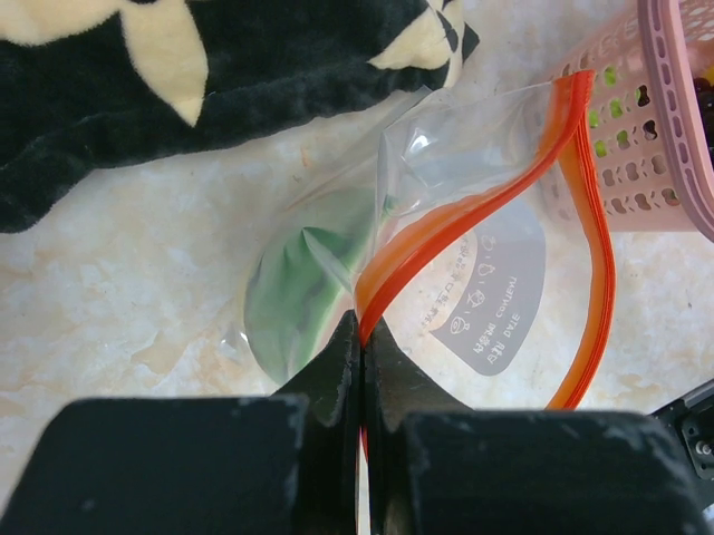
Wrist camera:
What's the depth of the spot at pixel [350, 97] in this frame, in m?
The depth is 0.306 m.

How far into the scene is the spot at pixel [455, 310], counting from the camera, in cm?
Close to 39.5 cm.

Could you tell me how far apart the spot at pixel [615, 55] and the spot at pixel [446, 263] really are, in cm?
Around 19.7 cm.

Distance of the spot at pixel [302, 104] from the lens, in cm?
About 29.6 cm.

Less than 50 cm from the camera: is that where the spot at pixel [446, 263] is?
Yes

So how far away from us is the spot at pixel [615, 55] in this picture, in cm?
The spot at pixel [615, 55] sits about 28.6 cm away.

